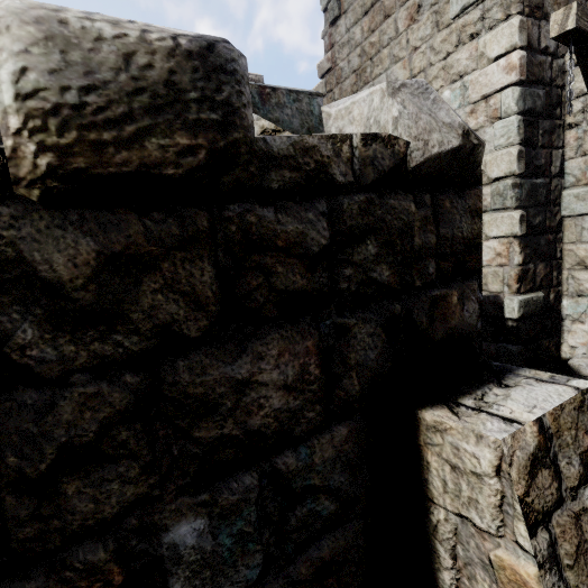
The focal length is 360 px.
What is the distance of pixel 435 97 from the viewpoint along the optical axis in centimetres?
176

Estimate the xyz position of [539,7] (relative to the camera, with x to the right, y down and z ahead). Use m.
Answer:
(3.32, -3.88, 5.23)

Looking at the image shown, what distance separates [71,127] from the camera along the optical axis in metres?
0.85

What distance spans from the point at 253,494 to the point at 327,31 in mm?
10050

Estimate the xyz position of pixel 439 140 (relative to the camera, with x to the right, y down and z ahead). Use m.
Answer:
(0.64, -0.68, 1.67)

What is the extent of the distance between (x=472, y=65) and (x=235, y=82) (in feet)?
19.8

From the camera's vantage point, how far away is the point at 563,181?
19.0 ft

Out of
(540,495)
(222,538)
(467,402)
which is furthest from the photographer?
(467,402)

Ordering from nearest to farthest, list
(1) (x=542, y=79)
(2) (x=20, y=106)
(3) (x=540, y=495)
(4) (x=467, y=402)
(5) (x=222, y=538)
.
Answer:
(2) (x=20, y=106), (5) (x=222, y=538), (3) (x=540, y=495), (4) (x=467, y=402), (1) (x=542, y=79)

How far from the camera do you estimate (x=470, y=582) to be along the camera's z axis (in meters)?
1.53

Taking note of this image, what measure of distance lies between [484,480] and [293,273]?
1112mm

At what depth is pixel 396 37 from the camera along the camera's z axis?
6864mm

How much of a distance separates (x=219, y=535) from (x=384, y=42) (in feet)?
27.6

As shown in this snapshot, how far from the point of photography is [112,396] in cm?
100

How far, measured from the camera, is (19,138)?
0.81 m

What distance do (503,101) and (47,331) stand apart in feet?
20.6

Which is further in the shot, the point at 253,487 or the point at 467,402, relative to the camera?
the point at 467,402

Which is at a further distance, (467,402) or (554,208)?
(554,208)

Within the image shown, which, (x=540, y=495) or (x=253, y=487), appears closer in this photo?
(x=253, y=487)

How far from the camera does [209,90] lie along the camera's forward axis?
3.40ft

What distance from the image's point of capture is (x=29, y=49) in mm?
802

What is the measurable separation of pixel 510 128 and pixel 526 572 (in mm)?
5557

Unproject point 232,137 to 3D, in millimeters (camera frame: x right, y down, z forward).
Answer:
(-185, -461, 1082)
